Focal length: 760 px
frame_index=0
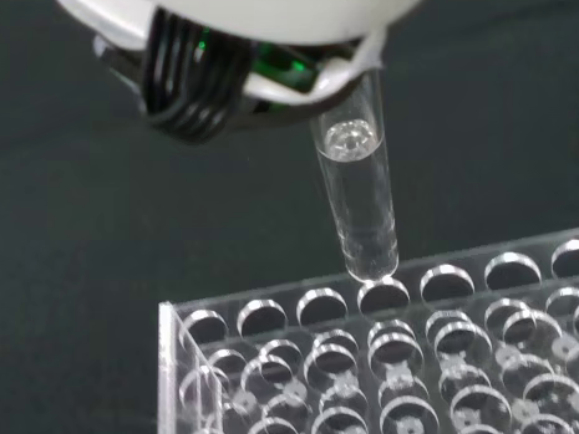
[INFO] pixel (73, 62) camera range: 0.534 metres.
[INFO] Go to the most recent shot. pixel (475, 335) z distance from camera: 0.354 metres.
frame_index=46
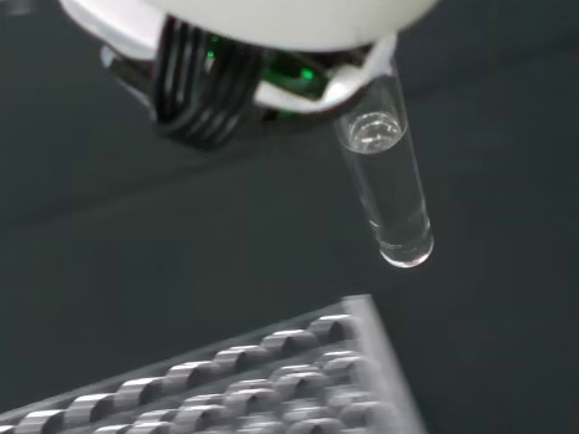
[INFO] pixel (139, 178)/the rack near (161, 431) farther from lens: Pixel (139, 178).
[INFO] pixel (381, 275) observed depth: 0.479 metres.
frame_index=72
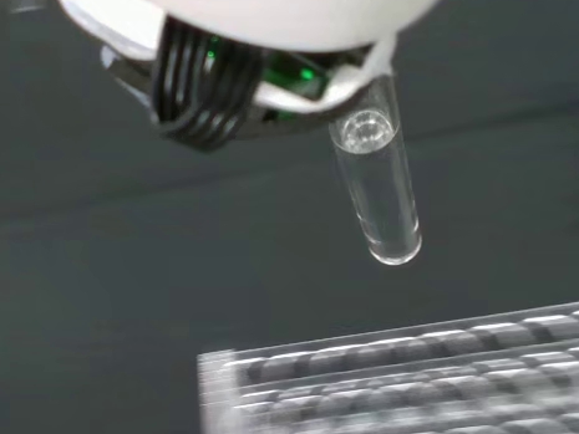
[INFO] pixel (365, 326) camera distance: 0.461 metres.
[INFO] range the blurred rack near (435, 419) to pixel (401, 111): 0.249 metres.
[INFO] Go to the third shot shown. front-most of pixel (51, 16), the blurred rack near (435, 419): The blurred rack near (435, 419).
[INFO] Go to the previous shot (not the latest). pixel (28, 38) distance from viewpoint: 0.700 metres.
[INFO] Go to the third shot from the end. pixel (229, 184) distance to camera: 0.439 metres.
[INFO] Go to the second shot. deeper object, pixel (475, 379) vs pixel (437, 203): Pixel (437, 203).
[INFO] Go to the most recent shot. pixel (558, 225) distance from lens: 0.487 metres.
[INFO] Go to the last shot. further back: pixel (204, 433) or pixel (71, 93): Pixel (71, 93).
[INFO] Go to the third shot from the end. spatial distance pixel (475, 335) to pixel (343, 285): 0.066 metres.
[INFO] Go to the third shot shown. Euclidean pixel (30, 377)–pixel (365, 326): 0.214 metres.
